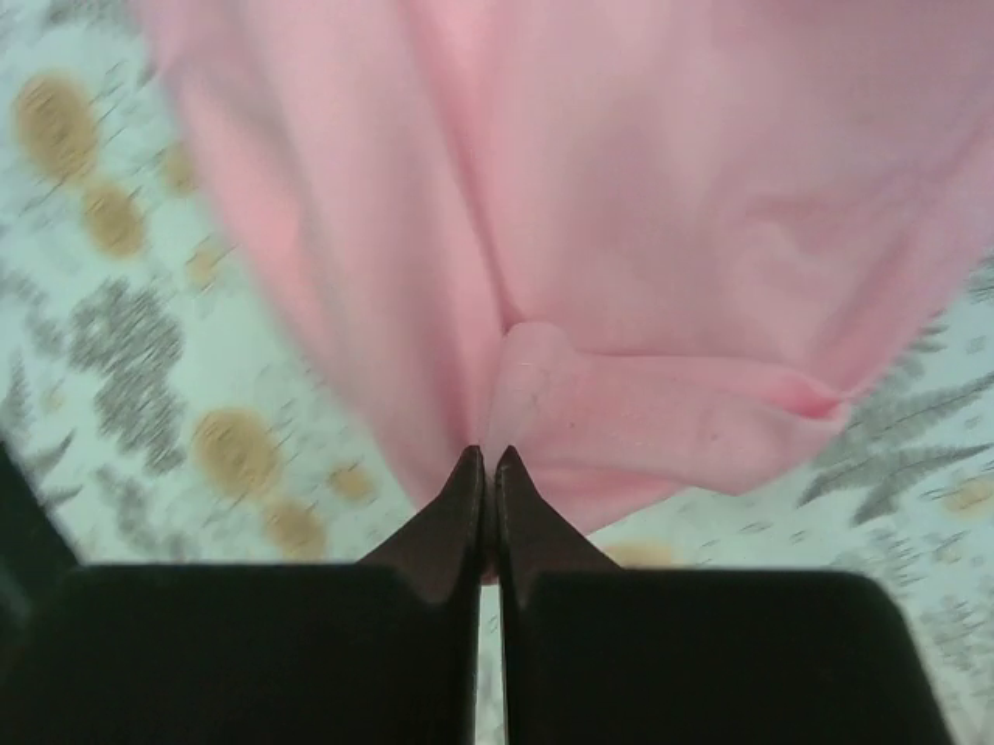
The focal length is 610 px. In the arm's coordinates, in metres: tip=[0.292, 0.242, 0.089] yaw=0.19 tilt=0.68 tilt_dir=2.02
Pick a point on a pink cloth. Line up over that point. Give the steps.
Pink cloth: at (623, 239)
Where the gripper would land: (519, 414)
Error right in the image ≈ 0.028 m
Error up in the image ≈ 0.053 m
Image right, in the arm's axes = (cos(yaw), sin(yaw)) = (cos(0.19), sin(0.19)) = (0.982, 0.189)
Image up, in the arm's axes = (-sin(yaw), cos(yaw)) = (-0.189, 0.982)
Move = error right × image right + error up × image up = 0.028 × (0.982, 0.189) + 0.053 × (-0.189, 0.982) = (0.017, 0.057) m
New position = tip + move = (0.292, 0.242) + (0.017, 0.057) = (0.309, 0.299) m
Length of the move = √(0.017² + 0.057²) = 0.059 m
Lined up before the move (within 0.02 m)? 0.059 ≥ 0.02, so no
